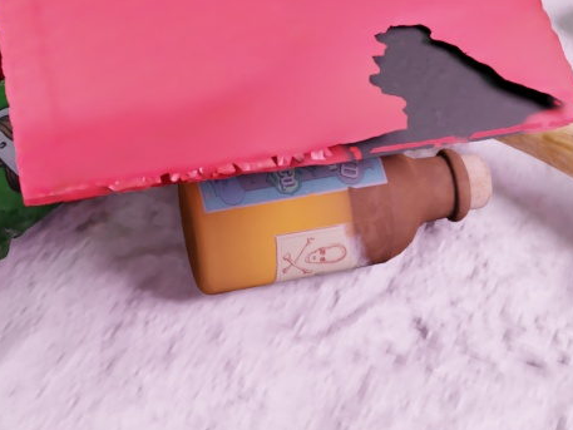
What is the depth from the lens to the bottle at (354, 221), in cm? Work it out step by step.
Opposite edges: (184, 239), (491, 197)
Real span across the view ≈ 15.8 cm
Span in pixels = √((491 − 184)² + (239 − 197)²) = 310 px
Focal length ≈ 1150 px
Distance from the camera = focal length × real span ÷ span in pixels = 1150 × 15.8 ÷ 310 = 58.6 cm
